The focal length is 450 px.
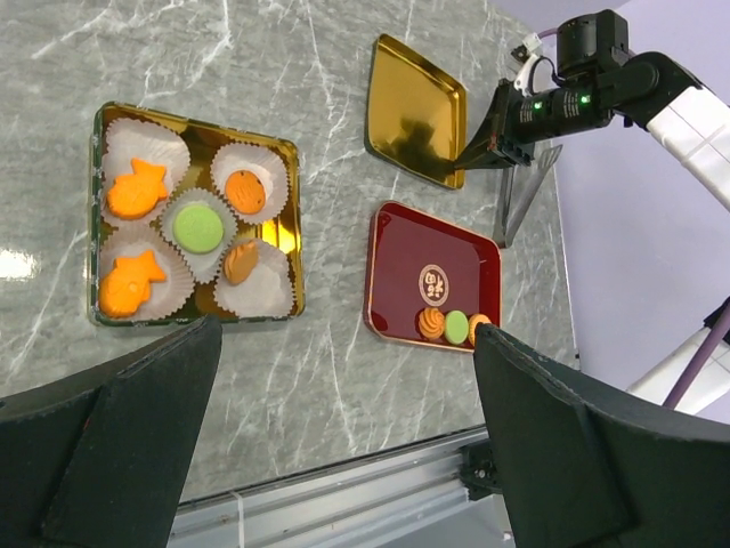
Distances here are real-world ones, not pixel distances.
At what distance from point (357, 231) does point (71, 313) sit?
0.299 m

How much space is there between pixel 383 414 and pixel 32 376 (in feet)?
1.114

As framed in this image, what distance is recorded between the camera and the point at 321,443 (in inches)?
18.17

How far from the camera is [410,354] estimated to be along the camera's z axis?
1.816 feet

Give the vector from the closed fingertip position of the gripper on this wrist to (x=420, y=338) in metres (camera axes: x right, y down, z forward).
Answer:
(0.078, 0.060, 0.414)

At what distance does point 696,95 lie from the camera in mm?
417

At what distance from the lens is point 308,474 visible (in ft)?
1.472

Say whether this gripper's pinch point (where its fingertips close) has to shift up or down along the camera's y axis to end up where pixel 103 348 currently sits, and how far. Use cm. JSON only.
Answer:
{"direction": "down", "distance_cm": 4.0}

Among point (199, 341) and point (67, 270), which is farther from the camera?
point (67, 270)

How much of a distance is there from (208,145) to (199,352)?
0.328 metres

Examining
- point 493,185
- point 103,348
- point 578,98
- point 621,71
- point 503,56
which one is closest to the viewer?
point 103,348

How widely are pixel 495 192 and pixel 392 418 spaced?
0.396 metres

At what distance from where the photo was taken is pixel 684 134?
16.75 inches

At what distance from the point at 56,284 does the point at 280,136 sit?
0.844 feet

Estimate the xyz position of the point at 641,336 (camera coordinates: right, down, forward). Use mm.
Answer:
(483, 103, 767)

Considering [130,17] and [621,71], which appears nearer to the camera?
[130,17]

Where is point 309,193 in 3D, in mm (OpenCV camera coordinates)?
(-60, -92, 495)

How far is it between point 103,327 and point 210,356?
0.270 metres

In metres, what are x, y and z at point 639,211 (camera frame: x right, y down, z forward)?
(0.484, -0.114, 0.776)

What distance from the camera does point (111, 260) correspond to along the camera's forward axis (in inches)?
13.97

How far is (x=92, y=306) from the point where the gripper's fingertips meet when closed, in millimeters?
254

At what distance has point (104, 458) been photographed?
0.083 metres

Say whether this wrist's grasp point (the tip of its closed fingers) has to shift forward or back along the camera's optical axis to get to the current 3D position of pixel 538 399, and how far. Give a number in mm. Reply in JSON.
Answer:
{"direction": "back", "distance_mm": 55}

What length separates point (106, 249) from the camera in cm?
35.1

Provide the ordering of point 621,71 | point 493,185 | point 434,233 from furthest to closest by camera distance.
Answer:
point 493,185
point 434,233
point 621,71

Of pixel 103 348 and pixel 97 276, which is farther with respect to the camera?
pixel 103 348

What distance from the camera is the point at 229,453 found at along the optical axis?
405mm
